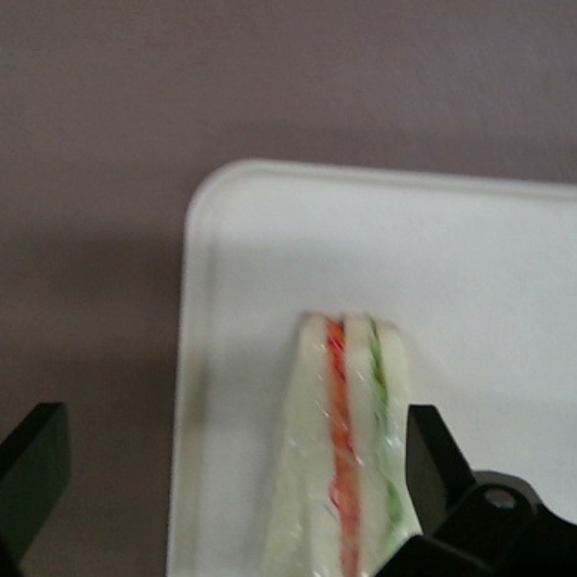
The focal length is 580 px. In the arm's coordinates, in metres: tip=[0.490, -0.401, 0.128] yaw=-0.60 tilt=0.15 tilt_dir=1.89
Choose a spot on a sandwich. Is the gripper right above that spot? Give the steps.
Sandwich: at (344, 458)
Where the gripper would land: (289, 314)
Gap right in the picture ≈ 0.027 m
Gap up in the picture ≈ -0.053 m
Picture right, in the arm's axes = (cos(yaw), sin(yaw)) = (cos(-0.60), sin(-0.60)) = (0.825, -0.565)
Picture up, in the arm's axes = (-sin(yaw), cos(yaw)) = (0.565, 0.825)
Move = gap right × picture right + gap up × picture up = 0.027 × (0.825, -0.565) + (-0.053) × (0.565, 0.825) = (-0.008, -0.059) m
Target = tip + move = (0.490, -0.401) + (-0.008, -0.059) = (0.482, -0.460) m
Length of the move = √((-0.008)² + (-0.059)²) = 0.060 m
Lined up (within 0.02 m)? 0.060 ≥ 0.02, so no
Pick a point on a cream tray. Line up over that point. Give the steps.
Cream tray: at (549, 293)
Where the gripper would land: (289, 314)
Gap right in the picture ≈ 0.123 m
Gap up in the picture ≈ 0.011 m
Picture right, in the arm's axes = (cos(yaw), sin(yaw)) = (cos(-0.60), sin(-0.60)) = (0.825, -0.565)
Picture up, in the arm's axes = (-sin(yaw), cos(yaw)) = (0.565, 0.825)
Move = gap right × picture right + gap up × picture up = 0.123 × (0.825, -0.565) + 0.011 × (0.565, 0.825) = (0.108, -0.060) m
Target = tip + move = (0.490, -0.401) + (0.108, -0.060) = (0.598, -0.461) m
Length of the move = √(0.108² + (-0.060)²) = 0.124 m
Lined up before the move (within 0.02 m)? 0.124 ≥ 0.02, so no
